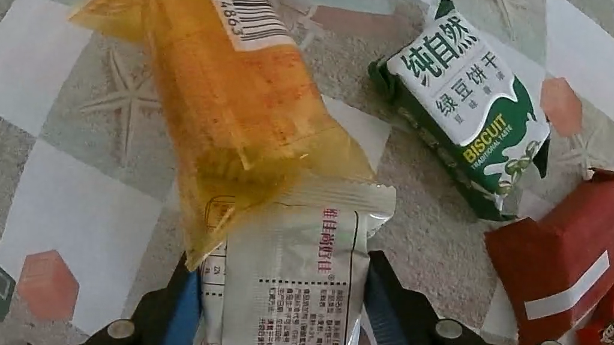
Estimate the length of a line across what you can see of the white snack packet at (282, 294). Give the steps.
Physical size ≈ 4.9 cm
Opposite edges: (201, 284), (362, 304)
Apparent size = sqrt((362 - 201)^2 + (304 - 284)^2) = 162 px
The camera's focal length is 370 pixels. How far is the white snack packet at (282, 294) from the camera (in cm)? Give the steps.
Distance = focal length * physical size / apparent size = 370 * 4.9 / 162 = 11.2 cm
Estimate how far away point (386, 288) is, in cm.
9.3
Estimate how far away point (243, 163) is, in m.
0.089
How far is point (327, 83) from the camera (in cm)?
13.7
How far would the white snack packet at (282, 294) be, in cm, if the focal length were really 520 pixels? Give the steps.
Distance = focal length * physical size / apparent size = 520 * 4.9 / 162 = 15.7 cm
